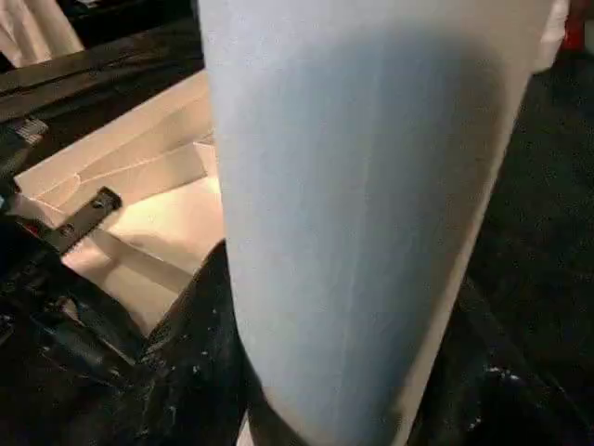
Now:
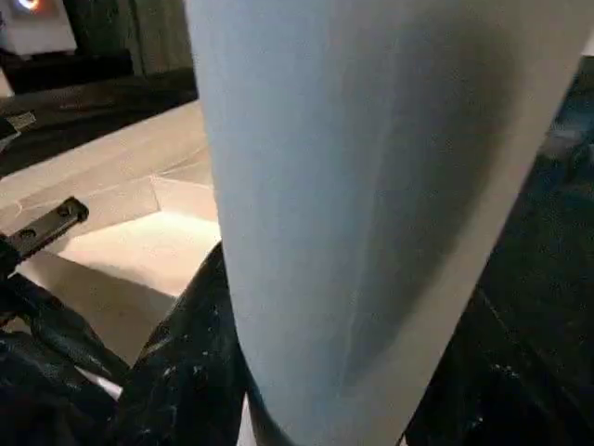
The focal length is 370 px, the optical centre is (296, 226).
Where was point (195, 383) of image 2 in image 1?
on the gripper
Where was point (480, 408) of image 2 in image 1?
on the gripper
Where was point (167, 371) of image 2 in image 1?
on the gripper
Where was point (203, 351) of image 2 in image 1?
on the gripper
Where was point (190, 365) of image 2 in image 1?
on the gripper
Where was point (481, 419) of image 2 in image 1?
on the gripper
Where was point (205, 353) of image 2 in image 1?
on the gripper
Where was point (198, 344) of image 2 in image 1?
on the gripper
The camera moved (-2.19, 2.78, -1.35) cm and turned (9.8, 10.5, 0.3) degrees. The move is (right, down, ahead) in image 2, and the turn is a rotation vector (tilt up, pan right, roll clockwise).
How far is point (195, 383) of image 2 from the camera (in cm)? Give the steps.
In image 1: it moves with the camera, so can't triangulate
Depth by eye ≈ 6.1 cm
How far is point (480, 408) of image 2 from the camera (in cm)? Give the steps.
In image 1: it moves with the camera, so can't triangulate
Depth by eye ≈ 6.1 cm
